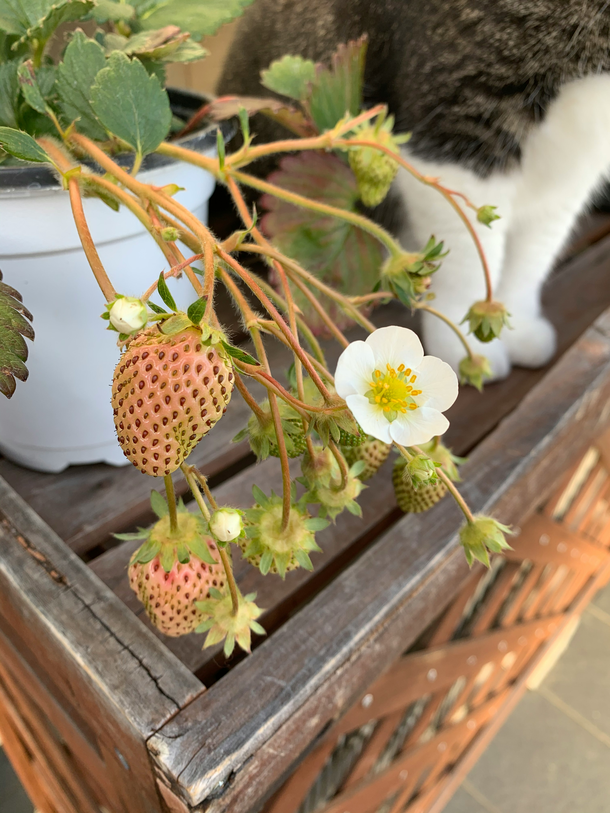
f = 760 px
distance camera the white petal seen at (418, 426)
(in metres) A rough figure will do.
~0.17 metres

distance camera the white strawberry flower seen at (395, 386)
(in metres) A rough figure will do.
~0.18 metres

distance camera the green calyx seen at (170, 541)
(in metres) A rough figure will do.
~0.21 metres

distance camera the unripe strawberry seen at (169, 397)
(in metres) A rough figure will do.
~0.16 metres

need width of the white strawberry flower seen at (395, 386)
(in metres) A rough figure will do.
~0.03 metres

